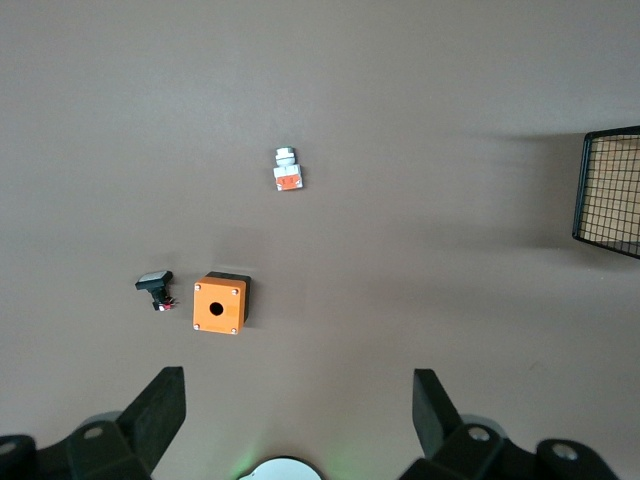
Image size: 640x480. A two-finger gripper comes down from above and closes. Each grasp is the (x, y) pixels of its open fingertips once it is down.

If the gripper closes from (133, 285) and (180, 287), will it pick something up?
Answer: Yes

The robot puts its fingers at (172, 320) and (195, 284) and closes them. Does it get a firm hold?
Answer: No

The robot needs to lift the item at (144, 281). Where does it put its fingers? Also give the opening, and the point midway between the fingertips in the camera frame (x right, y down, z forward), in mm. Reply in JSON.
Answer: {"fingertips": [[148, 305], [170, 268]], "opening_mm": 79, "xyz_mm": [-275, 72, 649]}

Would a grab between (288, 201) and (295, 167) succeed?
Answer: No

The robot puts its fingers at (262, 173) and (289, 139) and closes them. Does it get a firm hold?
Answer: No

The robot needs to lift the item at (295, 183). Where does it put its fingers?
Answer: [[270, 169], [308, 167]]

